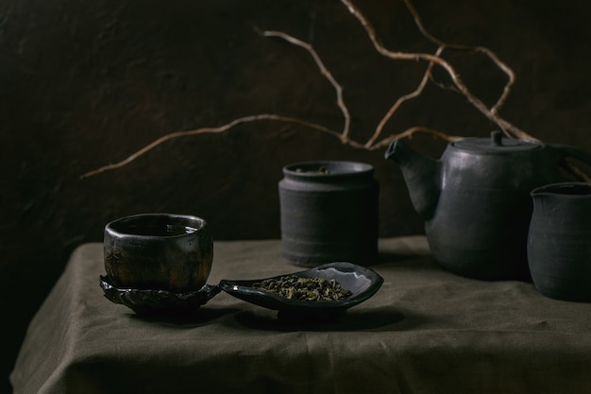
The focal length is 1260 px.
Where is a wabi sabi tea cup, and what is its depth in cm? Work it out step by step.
Location: (159, 252)
Edge pixels: (105, 250), (212, 254)
Size in the image = √((212 − 105)² + (254 − 250)²) = 107 px
True size ≈ 8.5 cm
Depth = focal length × true size / size in the image = 1260 × 8.5 / 107 = 100.1 cm
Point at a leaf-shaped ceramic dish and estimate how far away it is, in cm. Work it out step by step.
Location: (329, 272)
Edge pixels: (225, 291), (381, 283)
Size in the image = √((381 − 225)² + (291 − 283)²) = 156 px
True size ≈ 12.5 cm
Depth = focal length × true size / size in the image = 1260 × 12.5 / 156 = 101.0 cm
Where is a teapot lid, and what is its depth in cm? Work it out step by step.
Location: (496, 144)
Edge pixels: (453, 143), (541, 145)
Size in the image = √((541 − 453)² + (145 − 143)²) = 88 px
True size ≈ 7.8 cm
Depth = focal length × true size / size in the image = 1260 × 7.8 / 88 = 111.7 cm
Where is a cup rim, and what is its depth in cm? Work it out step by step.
Location: (153, 218)
Edge pixels: (105, 227), (207, 223)
Size in the image = √((207 − 105)² + (227 − 223)²) = 102 px
True size ≈ 8.4 cm
Depth = focal length × true size / size in the image = 1260 × 8.4 / 102 = 103.8 cm
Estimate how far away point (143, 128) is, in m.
1.280
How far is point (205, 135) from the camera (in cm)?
128.6
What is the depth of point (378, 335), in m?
0.961
